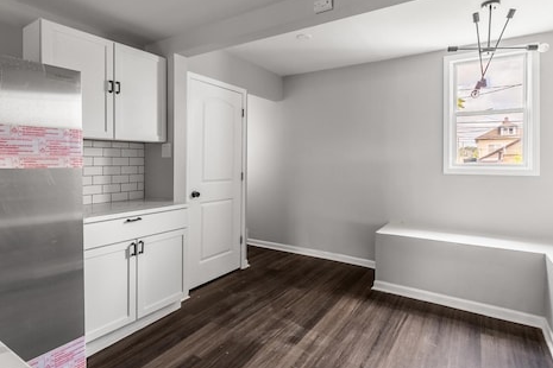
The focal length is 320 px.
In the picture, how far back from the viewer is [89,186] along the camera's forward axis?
8.76 feet

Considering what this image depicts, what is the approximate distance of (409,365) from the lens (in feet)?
6.73

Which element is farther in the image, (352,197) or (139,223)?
(352,197)

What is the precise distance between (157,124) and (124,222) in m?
0.93

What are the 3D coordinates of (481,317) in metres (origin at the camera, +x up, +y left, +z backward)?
(-1.09, -1.69, -2.62)

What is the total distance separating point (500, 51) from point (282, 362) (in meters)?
3.28

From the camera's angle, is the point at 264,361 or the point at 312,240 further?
the point at 312,240

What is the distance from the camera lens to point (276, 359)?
214cm

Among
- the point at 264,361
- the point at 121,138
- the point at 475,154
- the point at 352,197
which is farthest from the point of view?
the point at 352,197

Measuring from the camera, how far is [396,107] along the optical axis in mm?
3492

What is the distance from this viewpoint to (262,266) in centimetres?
391

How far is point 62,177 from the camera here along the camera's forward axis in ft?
5.69

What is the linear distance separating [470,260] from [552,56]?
1.97 m

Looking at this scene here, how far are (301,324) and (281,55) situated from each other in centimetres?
268

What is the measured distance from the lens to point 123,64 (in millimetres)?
2507

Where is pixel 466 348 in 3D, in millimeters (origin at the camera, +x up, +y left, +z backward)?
(-1122, -1309, -2205)

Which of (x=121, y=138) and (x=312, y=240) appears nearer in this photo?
(x=121, y=138)

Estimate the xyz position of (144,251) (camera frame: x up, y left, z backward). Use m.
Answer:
(-0.49, 0.97, -2.48)

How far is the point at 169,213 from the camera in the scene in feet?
8.74

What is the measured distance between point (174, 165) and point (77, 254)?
3.97 feet

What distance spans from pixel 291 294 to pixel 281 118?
235 cm

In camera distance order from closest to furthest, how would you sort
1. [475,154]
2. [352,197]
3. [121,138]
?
1. [121,138]
2. [475,154]
3. [352,197]

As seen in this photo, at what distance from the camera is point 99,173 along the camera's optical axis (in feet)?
8.97
